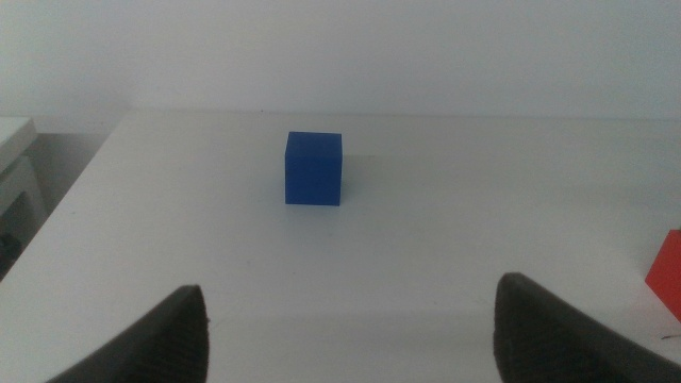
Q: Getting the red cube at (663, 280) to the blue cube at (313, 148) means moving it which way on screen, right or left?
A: left
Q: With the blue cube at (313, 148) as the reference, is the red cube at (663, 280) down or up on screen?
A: down
